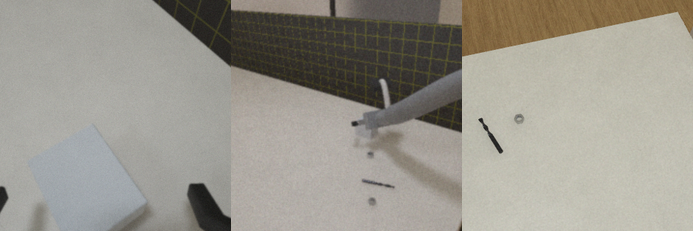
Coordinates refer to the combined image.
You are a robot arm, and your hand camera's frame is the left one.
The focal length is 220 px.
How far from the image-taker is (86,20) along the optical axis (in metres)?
0.268

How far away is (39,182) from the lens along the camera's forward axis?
0.119 m

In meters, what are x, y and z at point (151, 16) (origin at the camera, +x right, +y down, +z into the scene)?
(0.043, -0.119, 0.268)

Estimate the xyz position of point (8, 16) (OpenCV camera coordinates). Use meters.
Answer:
(-0.131, -0.121, 0.278)

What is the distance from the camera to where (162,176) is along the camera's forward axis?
0.542ft

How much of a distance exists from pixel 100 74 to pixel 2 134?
0.106 meters

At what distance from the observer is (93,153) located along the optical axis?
127 millimetres

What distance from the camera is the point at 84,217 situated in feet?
0.356

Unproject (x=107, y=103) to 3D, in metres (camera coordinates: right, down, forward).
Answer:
(-0.008, -0.011, 0.204)

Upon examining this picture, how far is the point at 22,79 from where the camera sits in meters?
0.223

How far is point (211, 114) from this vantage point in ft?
0.630

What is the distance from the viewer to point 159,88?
210mm

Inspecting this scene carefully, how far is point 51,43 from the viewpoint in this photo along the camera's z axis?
0.249 meters
